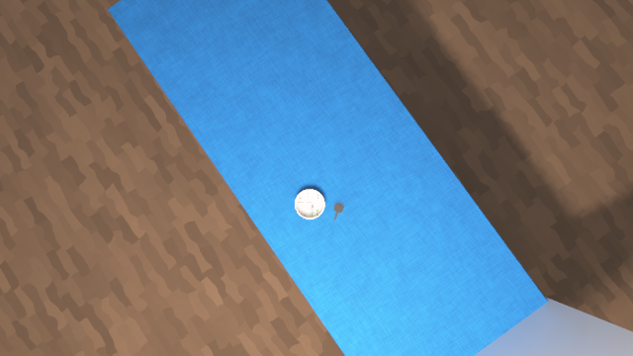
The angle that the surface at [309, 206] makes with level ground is 1 deg.
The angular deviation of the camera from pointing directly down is 4 deg.
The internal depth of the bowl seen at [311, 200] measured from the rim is 1.8 centimeters.
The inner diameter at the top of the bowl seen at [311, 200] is 7.4 centimeters.
